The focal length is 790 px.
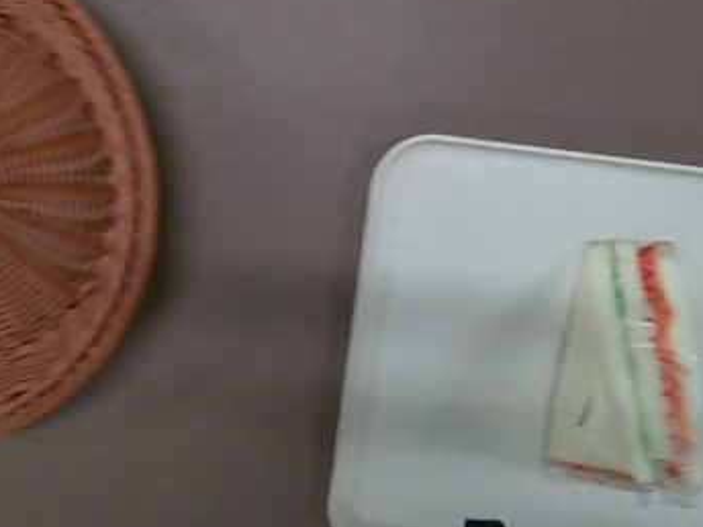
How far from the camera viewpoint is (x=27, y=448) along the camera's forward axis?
0.497 metres

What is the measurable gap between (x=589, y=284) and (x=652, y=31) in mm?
147

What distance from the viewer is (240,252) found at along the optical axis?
1.564ft

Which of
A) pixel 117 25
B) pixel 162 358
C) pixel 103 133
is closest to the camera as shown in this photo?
pixel 103 133

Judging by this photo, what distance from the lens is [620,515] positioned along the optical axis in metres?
0.505

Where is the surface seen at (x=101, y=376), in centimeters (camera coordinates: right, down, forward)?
(-15.8, 7.2, 48.9)

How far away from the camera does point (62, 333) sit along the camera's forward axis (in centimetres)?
45.6

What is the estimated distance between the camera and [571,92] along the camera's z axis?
1.523ft

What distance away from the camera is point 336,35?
457 mm

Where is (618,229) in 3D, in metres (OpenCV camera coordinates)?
(0.155, -0.020, 0.476)

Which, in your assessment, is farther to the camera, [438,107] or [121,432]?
[121,432]

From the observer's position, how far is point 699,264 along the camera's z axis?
0.480 meters

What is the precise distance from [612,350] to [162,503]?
296 millimetres

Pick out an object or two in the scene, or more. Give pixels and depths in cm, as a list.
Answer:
- sandwich [626,370]: 48.1 cm
- tray [452,387]: 49.1 cm

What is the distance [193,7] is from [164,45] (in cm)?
2.8

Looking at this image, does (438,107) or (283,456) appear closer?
(438,107)

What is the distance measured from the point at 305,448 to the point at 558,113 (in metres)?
0.253

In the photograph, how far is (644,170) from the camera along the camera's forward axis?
471 millimetres
